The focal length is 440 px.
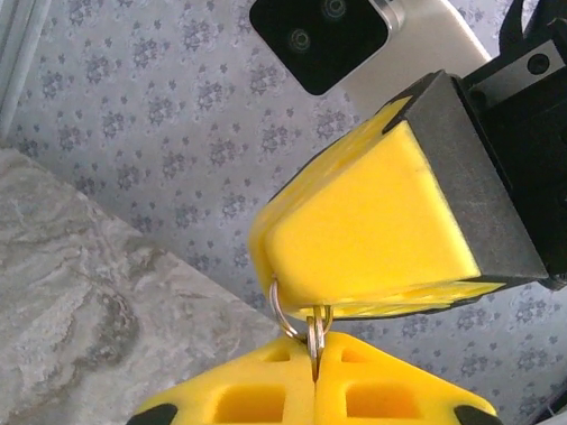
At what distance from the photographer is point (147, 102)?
2.258 ft

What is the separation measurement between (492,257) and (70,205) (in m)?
0.67

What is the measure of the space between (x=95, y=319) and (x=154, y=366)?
3.47 inches

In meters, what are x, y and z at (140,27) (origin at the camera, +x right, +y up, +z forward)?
(-0.211, 0.274, 0.651)

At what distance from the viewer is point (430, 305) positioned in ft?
0.39

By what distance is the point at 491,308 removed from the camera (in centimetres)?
66.3

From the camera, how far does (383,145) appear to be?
85 mm

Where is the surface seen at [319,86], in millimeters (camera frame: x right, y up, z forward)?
(14, 48, 168)

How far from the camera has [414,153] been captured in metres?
0.09

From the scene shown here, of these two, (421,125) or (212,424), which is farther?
(421,125)

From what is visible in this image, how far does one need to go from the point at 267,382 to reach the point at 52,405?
1.449 feet

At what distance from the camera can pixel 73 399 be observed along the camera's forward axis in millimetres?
443

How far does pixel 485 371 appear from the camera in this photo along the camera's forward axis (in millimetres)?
700

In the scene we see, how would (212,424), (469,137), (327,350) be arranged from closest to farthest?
(212,424) → (327,350) → (469,137)

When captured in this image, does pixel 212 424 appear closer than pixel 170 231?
Yes

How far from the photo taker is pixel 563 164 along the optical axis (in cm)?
11.7

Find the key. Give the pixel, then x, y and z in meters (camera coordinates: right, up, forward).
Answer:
(316, 332), at (0.006, -0.023, 0.086)

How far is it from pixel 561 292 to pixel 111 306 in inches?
24.62
